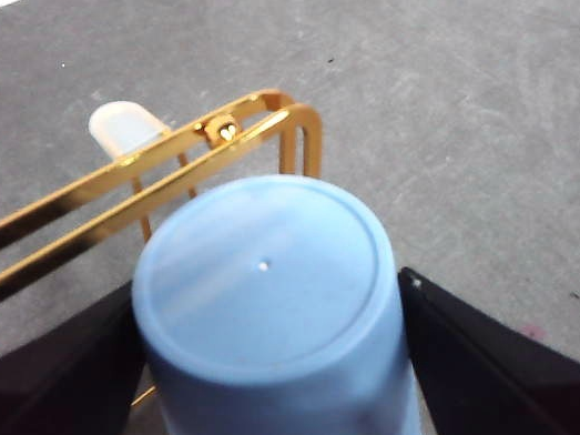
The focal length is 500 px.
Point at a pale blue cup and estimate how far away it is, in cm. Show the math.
Pixel: (266, 305)
Endpoints: (146, 346), (399, 303)
Span in the image = sqrt((399 - 146)^2 + (346 - 303)^2) = 257 px
True span ≈ 4.9 cm
Depth = focal length * true span / span in the image = 500 * 4.9 / 257 = 9.5 cm
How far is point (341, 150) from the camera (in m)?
0.353
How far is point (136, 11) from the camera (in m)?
0.482
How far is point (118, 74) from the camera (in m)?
0.418
